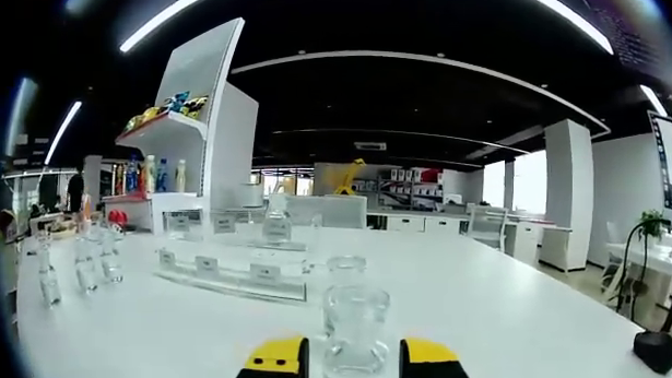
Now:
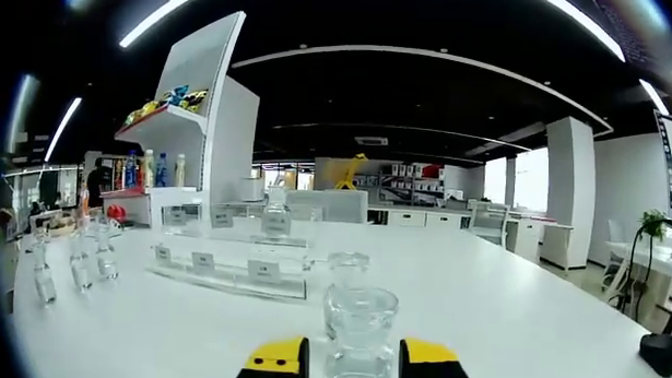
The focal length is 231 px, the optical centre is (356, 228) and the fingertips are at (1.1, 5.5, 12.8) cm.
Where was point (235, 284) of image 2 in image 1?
[238, 287]
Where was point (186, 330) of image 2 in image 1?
[191, 330]
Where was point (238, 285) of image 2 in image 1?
[241, 288]
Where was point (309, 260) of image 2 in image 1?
[309, 264]
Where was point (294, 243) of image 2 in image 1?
[294, 247]
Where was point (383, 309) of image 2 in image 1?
[376, 304]
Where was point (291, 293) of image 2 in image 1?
[291, 295]
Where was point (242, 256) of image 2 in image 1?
[243, 260]
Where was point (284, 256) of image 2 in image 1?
[285, 259]
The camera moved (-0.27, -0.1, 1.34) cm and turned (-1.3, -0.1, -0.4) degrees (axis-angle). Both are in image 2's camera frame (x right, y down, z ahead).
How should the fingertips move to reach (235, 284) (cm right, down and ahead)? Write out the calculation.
Match in image 1: (238, 287)
Lens distortion: too large to triangulate
Estimated depth ≈ 29.9 cm
Right of the camera ≈ -17.9 cm
Down from the camera ≈ 8.2 cm
From the fingertips = (right, down, depth) − fingertips = (-17.9, 8.2, 29.9) − (1.1, 5.5, 12.8) = (-19.0, 2.7, 17.1) cm
Between the fingers? no
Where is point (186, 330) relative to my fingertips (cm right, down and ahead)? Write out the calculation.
Match in image 1: (191, 330)
Lens distortion: too large to triangulate
Estimated depth ≈ 18.1 cm
Right of the camera ≈ -18.5 cm
Down from the camera ≈ 11.0 cm
From the fingertips = (right, down, depth) − fingertips = (-18.5, 11.0, 18.1) − (1.1, 5.5, 12.8) = (-19.6, 5.5, 5.3) cm
Between the fingers? no
